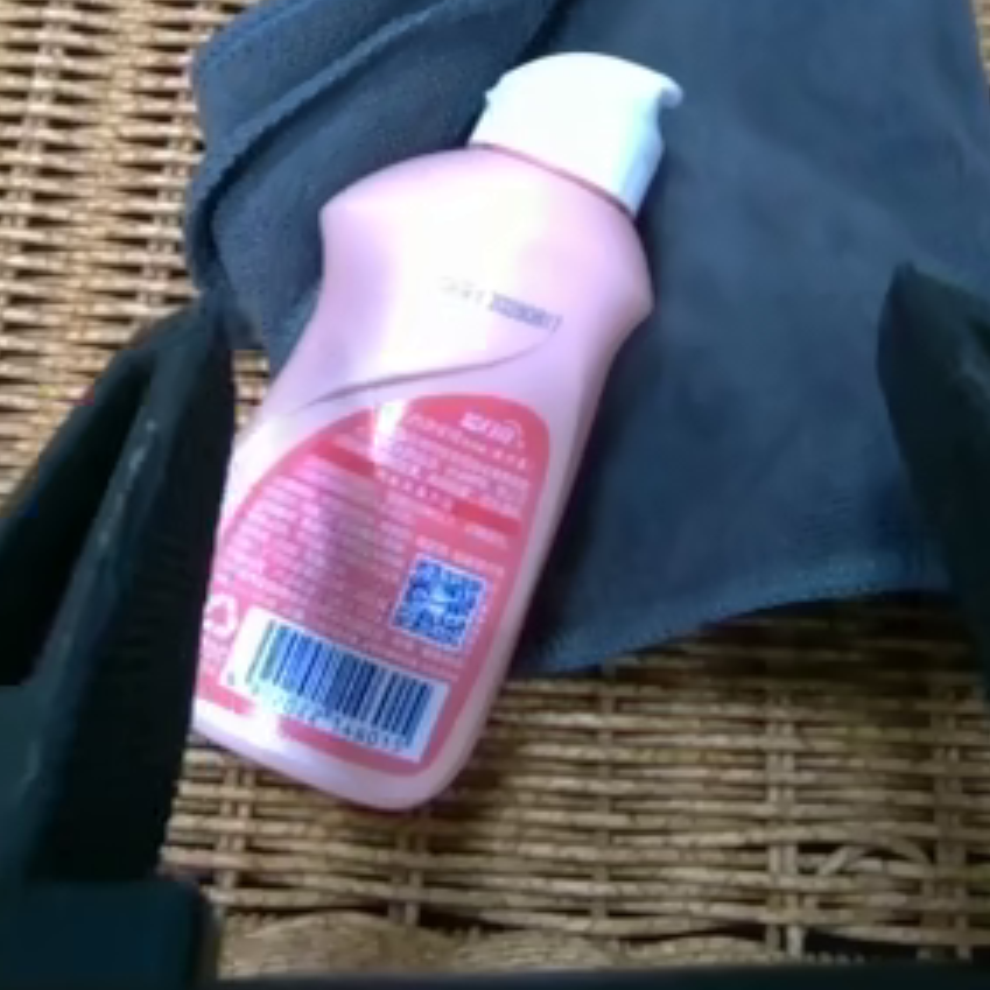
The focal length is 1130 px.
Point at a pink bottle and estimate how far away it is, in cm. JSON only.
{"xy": [432, 522], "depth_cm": 15.9}
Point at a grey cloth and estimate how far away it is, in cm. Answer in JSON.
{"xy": [771, 260], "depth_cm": 17.9}
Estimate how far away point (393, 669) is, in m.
0.16
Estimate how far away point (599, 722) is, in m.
0.19
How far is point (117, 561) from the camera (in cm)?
9.3
